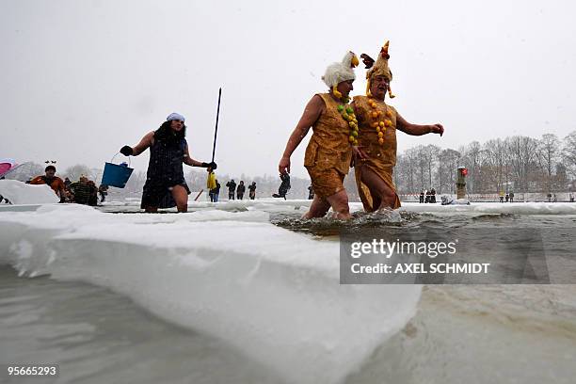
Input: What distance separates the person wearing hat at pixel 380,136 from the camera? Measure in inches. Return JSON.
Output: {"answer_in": 154.8}
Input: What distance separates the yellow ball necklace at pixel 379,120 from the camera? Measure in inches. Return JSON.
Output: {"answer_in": 155.9}
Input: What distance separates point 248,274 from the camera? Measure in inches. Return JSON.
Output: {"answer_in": 58.1}
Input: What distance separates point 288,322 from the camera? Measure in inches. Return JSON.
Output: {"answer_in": 52.8}
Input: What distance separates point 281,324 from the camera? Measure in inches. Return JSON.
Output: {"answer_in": 53.0}
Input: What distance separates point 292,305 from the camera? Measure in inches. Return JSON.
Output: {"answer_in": 53.8}
